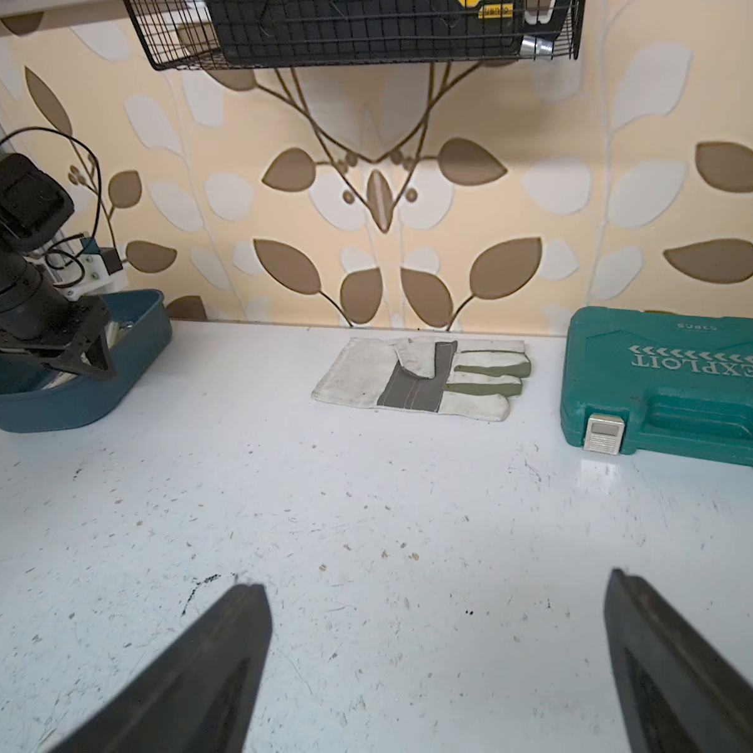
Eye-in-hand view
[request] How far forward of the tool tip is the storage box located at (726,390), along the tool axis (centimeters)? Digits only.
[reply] 28.2
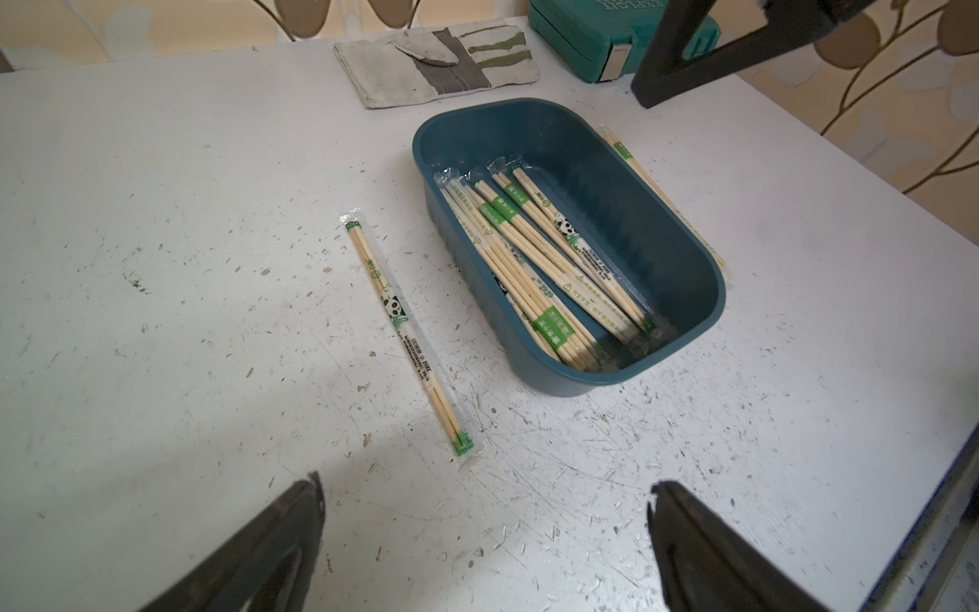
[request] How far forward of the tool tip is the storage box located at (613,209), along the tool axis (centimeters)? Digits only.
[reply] 24.7
